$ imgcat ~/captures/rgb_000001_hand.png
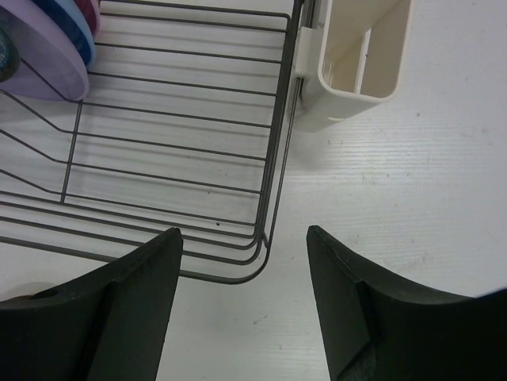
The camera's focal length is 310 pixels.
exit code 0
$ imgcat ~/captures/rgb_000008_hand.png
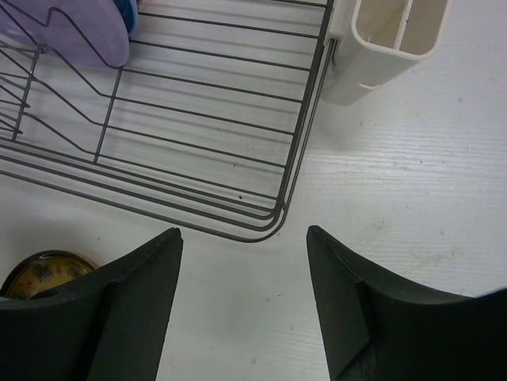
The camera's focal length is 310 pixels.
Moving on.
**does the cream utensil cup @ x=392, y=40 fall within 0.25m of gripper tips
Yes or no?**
Yes.

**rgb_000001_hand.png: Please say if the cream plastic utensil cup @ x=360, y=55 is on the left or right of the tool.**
Right.

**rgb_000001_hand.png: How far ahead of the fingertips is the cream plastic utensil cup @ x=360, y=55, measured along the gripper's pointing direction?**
0.113m.

